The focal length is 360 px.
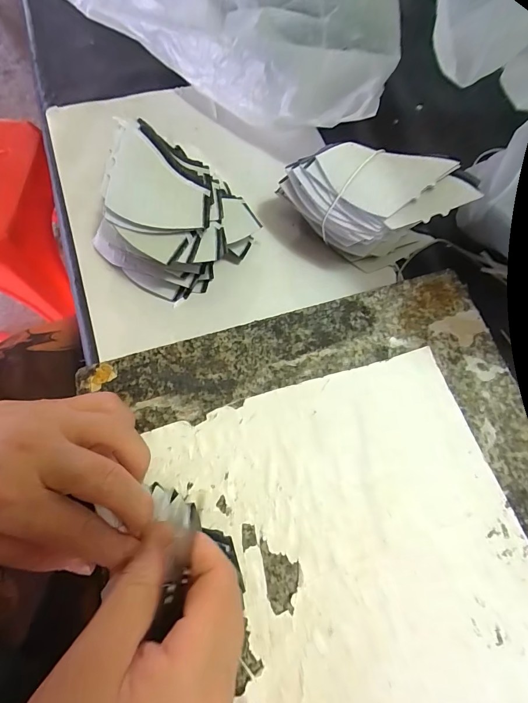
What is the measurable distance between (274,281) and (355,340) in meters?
0.099

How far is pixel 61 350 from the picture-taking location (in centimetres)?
40.4

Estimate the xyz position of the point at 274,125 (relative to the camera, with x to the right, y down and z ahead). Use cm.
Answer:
(1.0, -21.4, 33.9)

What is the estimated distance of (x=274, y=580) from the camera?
0.707 feet

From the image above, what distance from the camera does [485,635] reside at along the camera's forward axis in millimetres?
207

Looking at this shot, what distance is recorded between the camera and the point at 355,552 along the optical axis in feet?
0.721

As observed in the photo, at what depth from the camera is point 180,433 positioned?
241mm

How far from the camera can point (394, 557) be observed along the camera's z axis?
0.720 ft

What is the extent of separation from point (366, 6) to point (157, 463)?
41.1 cm

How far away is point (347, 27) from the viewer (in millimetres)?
311

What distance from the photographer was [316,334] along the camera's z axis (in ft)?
0.875

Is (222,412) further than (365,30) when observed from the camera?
No

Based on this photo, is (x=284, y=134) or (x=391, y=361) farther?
(x=284, y=134)

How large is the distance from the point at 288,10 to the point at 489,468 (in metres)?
0.404

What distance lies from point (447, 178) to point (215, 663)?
0.991ft

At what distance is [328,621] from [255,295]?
24.1cm

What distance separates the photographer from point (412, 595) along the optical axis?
8.40 inches

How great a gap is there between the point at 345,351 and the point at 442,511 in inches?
4.75

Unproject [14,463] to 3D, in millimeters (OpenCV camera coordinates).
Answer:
(-121, 54, 174)

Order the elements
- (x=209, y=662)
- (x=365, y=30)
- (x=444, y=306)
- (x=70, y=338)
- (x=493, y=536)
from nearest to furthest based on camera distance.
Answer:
(x=209, y=662) → (x=493, y=536) → (x=444, y=306) → (x=365, y=30) → (x=70, y=338)

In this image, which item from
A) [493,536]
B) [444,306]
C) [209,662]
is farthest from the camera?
[444,306]

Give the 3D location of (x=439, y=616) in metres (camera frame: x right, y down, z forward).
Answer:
(0.103, 0.155, 0.210)

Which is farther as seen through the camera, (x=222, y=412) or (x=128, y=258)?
(x=128, y=258)
